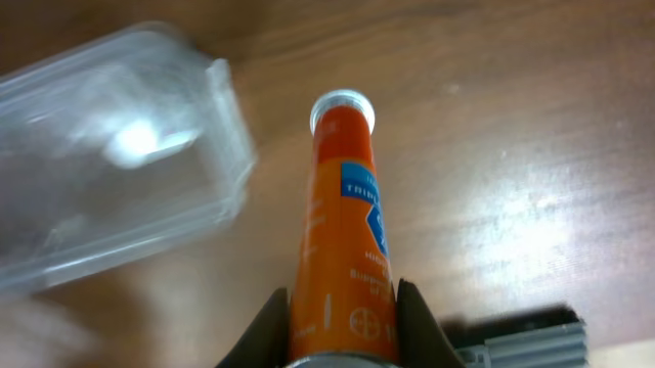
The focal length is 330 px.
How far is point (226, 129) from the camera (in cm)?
30.7
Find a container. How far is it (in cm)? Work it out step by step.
Location: (128, 154)
Edge pixels: (72, 50), (138, 257)
Size in pixels = √((138 - 72)² + (257 - 50)²) = 217 px
Real size ≈ 20.9 cm
Distance = focal length × real size / size in pixels = 330 × 20.9 / 217 = 31.8 cm
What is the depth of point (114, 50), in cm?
29.0
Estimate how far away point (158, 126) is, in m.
0.309
